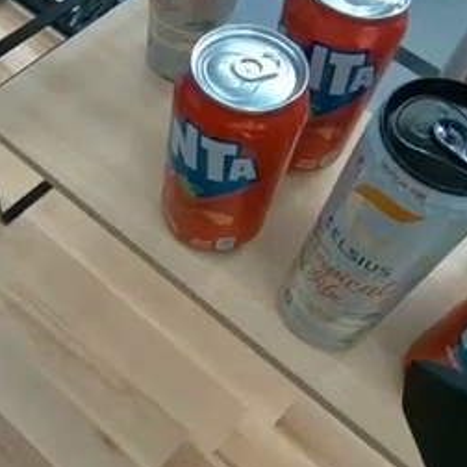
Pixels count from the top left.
the red Fanta can located at (234, 139) end-to-end length - 5 inches
closest between the red Fanta can located at (234, 139) and the black lid located at (449, 141) - the black lid
